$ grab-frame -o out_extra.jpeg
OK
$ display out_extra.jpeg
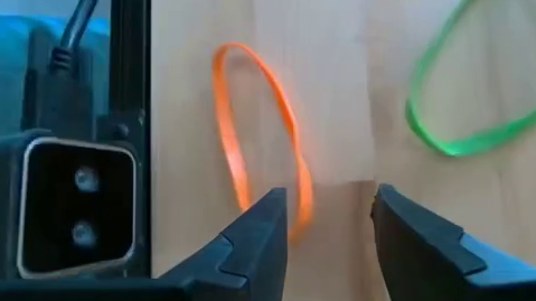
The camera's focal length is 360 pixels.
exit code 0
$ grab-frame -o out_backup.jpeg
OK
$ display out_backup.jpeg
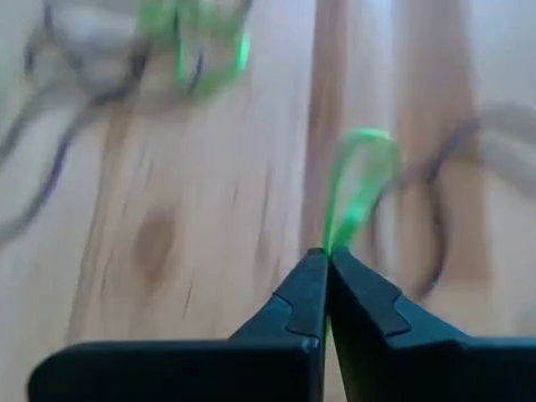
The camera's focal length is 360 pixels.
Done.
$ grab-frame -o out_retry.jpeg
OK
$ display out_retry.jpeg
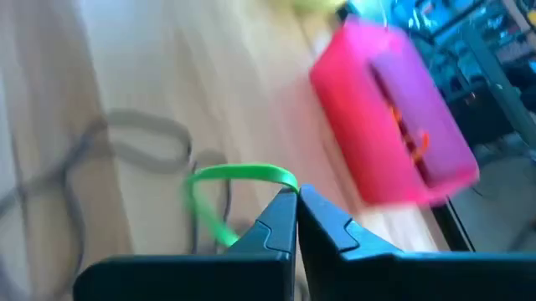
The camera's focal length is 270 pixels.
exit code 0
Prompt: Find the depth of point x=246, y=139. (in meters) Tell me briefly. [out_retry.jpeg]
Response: The camera is separated from point x=246, y=139 by 0.222 metres.

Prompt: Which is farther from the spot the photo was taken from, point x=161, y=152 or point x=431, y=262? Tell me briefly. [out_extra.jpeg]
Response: Comparing point x=431, y=262 and point x=161, y=152, the more distant object is point x=161, y=152.

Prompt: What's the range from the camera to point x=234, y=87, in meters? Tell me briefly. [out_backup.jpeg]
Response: Point x=234, y=87 has a depth from the camera of 0.191 metres.

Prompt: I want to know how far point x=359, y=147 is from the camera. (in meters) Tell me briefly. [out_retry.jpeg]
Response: Point x=359, y=147 has a depth from the camera of 0.259 metres.

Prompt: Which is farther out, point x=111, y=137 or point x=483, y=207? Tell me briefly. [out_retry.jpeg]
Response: Between point x=111, y=137 and point x=483, y=207, the one lying at greater depth is point x=483, y=207.

